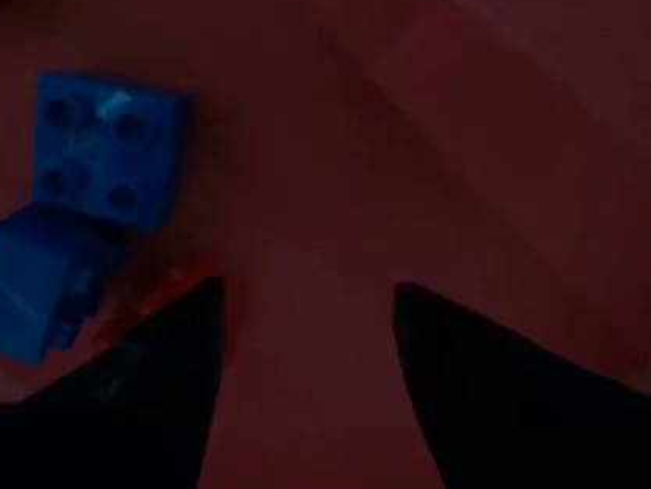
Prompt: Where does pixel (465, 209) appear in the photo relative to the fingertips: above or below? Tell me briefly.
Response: In the photo, pixel (465, 209) is above the fingertips.

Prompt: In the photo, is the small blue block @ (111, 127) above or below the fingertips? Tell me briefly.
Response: In the photo, the small blue block @ (111, 127) is above the fingertips.

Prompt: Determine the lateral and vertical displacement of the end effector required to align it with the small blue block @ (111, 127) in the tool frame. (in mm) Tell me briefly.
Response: Go 45 millimeters to the left and 33 millimeters up.

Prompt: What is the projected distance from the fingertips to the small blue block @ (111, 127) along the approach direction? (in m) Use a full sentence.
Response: Along the tool axis, the small blue block @ (111, 127) sits beyond the tool tip by 0.016 meters.

